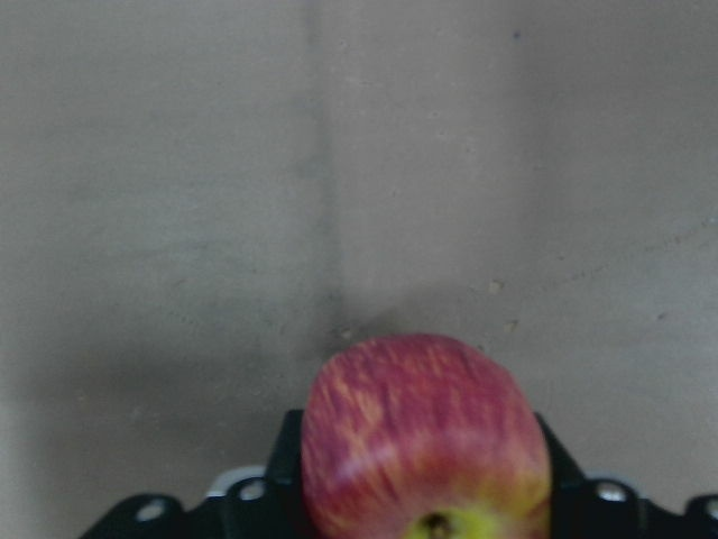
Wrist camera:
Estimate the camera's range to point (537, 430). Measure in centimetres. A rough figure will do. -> 12 centimetres.
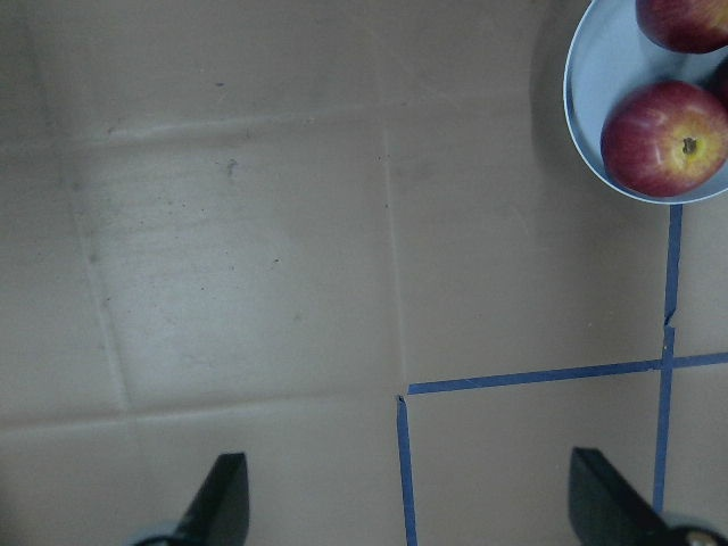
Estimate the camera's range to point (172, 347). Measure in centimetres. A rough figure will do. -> 45 centimetres.
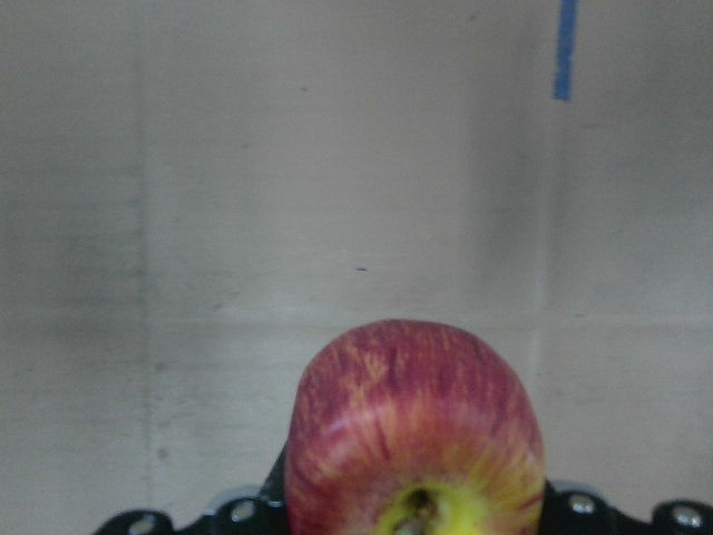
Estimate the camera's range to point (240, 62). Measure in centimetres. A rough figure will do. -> 30 centimetres.
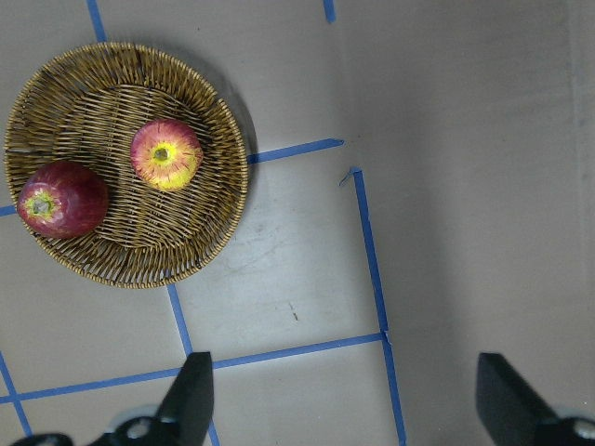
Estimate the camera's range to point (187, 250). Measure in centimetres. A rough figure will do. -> 48 centimetres.
